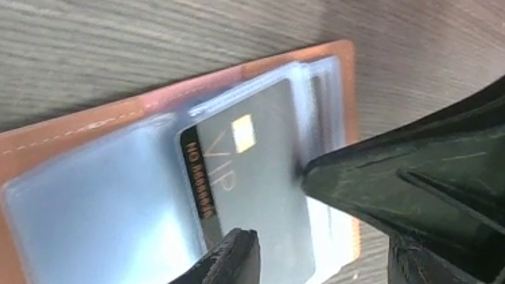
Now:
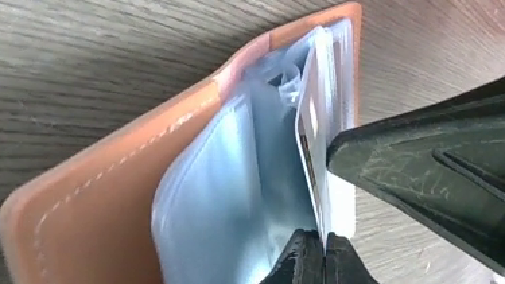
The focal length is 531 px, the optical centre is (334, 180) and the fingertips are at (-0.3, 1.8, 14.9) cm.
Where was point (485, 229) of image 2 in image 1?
[461, 242]
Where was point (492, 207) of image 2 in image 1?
[464, 221]
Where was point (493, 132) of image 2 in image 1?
[451, 150]
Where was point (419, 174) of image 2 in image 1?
[388, 192]
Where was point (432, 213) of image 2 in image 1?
[407, 229]
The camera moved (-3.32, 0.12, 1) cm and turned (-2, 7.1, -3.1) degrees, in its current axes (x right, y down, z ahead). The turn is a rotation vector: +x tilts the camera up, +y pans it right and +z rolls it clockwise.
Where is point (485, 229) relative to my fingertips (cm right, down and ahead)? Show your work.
Match in image 1: (461, 242)
Lens distortion: small
Corrected for the turn = (461, 242) rotated by (2, -7.1, 3.1) degrees = (390, 227)
Shift in x = 390 − 485 = -95 px
Pixels from centre = 390 − 334 = 56 px
Depth = (focal length × move right − pixels from centre × move ahead) ÷ shift = (531 × (-3.32) − 56 × 1) ÷ (-95) = (-1762.92 − 56) ÷ (-95) = -1818.92 ÷ (-95) = 19.1 cm
Right of the camera = (x − centre x) × depth ÷ focal length = (485 − 334) × 19.1 ÷ 531 = 5.4 cm
Down from the camera = (y − centre y) × depth ÷ focal length = (229 − 180) × 19.1 ÷ 531 = 1.8 cm
Offset = (right, down, depth) − fingertips = (5.4, 1.8, 19.1) − (-0.3, 1.8, 14.9) = (5.7, 0.0, 4.2) cm
Between the fingers? no
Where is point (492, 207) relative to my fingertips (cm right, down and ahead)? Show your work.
Match in image 1: (464, 221)
Lens distortion: small
Corrected for the turn = (464, 221) rotated by (2, -7.1, 3.1) degrees = (394, 207)
Shift in x = 394 − 492 = -98 px
Pixels from centre = 394 − 334 = 60 px
Depth = (focal length × move right − pixels from centre × move ahead) ÷ shift = (531 × (-3.32) − 60 × 1) ÷ (-98) = (-1762.92 − 60) ÷ (-98) = -1822.92 ÷ (-98) = 18.6 cm
Right of the camera = (x − centre x) × depth ÷ focal length = (492 − 334) × 18.6 ÷ 531 = 5.5 cm
Down from the camera = (y − centre y) × depth ÷ focal length = (207 − 180) × 18.6 ÷ 531 = 0.9 cm
Offset = (right, down, depth) − fingertips = (5.5, 0.9, 18.6) − (-0.3, 1.8, 14.9) = (5.8, -0.9, 3.7) cm
Between the fingers? no
